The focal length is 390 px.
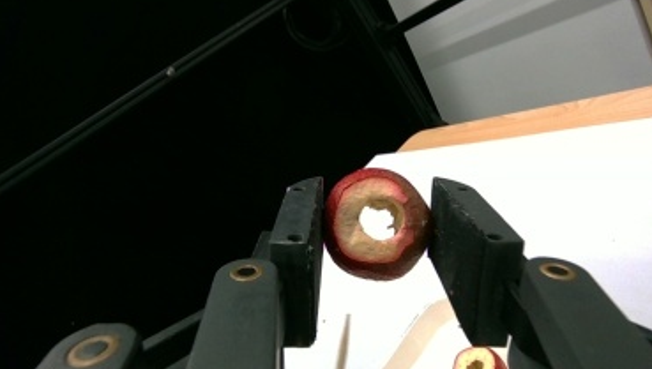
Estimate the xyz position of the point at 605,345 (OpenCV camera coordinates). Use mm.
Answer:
(37, 21, 49)

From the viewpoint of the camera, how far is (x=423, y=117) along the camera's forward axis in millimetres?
1619

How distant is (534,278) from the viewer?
2.50 inches

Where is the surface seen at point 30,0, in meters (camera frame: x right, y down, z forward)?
(-0.775, -0.484, 1.045)

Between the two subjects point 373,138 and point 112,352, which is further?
point 373,138

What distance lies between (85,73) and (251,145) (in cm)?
51.6

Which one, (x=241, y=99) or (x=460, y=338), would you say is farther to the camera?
(x=241, y=99)

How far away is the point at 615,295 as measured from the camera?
8.43 inches

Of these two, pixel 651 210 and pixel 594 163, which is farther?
pixel 594 163

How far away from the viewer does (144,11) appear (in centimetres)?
118.0

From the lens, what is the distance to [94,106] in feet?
3.668

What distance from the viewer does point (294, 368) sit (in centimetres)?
34.7

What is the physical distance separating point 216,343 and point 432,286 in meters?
0.292

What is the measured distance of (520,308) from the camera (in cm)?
6.5

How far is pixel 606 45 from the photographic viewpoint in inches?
50.34

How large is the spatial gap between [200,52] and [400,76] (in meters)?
0.767

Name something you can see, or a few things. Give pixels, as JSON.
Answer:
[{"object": "cored fruit ring", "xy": [377, 223]}]

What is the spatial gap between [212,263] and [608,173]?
119.0 cm
